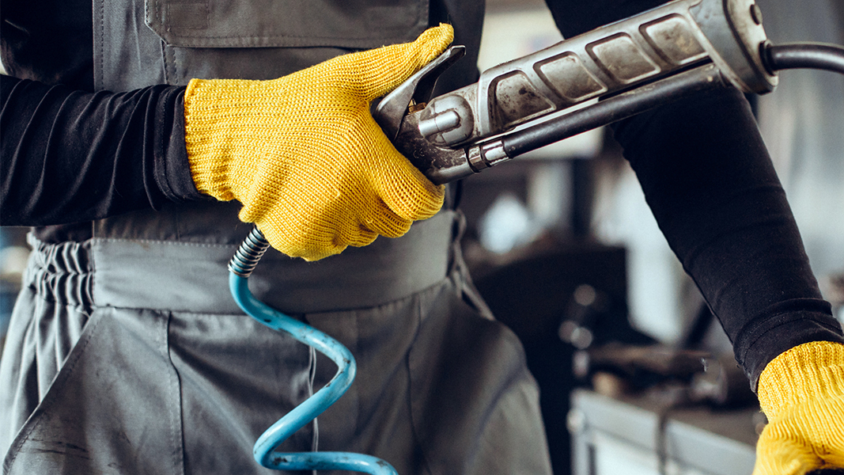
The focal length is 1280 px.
Quick one: depth of the coverall chest pocket? A rough figure will do. Reply in plain English.
From the lens, the coverall chest pocket is about 994 millimetres away.

What's the z-distance of the elastic waistband from the camera? A rough figure will do. Reply in plain English.
Relative to the camera, the elastic waistband sits at a depth of 991 millimetres.

